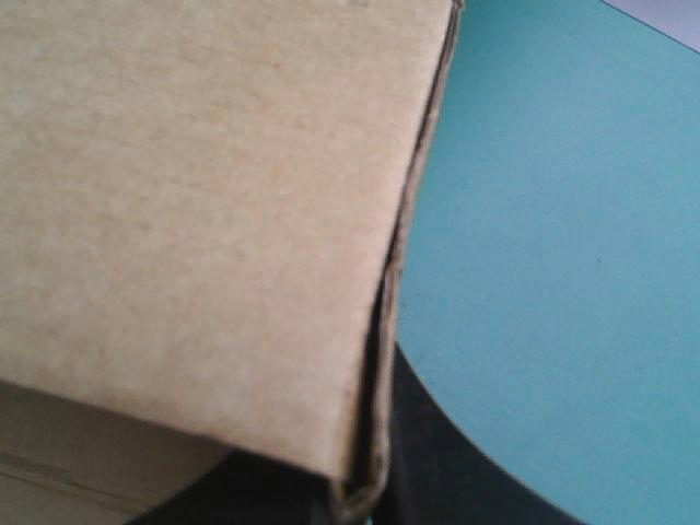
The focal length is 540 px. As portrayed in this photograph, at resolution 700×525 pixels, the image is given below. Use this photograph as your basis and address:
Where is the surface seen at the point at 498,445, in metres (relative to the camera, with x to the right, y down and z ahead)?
(0.070, 0.098, 0.257)

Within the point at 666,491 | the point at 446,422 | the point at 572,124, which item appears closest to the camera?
the point at 446,422

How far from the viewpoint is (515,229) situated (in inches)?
12.30

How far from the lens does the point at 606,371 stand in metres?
0.28

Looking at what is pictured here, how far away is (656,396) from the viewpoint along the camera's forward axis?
0.904ft

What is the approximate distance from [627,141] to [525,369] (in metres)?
0.17

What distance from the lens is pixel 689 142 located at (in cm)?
35.7

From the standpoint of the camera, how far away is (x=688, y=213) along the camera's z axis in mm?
330

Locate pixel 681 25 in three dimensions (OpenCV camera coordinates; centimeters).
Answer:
(25.4, -16.1, 41.5)

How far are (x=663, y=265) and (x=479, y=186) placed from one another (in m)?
0.11

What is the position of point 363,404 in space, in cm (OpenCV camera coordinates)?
(0.2, 2.5, 8.0)

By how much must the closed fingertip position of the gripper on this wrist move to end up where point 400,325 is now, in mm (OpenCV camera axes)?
(25, 13, 156)

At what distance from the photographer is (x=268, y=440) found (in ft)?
0.24

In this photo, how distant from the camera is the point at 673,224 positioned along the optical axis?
325mm

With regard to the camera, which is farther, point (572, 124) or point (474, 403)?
point (572, 124)

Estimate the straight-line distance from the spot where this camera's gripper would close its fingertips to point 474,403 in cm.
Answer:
16.2

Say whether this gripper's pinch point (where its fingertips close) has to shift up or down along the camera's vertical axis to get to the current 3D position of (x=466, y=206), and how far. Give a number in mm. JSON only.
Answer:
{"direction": "up", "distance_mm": 50}

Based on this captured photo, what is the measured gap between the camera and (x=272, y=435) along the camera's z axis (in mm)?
72

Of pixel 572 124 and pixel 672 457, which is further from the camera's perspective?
pixel 572 124

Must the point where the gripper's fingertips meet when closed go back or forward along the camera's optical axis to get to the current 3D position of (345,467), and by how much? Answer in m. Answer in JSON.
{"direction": "back", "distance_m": 0.051}

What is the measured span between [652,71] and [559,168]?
0.12m

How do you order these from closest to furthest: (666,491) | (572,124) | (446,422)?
(446,422), (666,491), (572,124)

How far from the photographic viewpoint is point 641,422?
0.27 meters

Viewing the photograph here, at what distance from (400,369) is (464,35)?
332mm

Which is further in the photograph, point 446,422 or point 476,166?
point 476,166
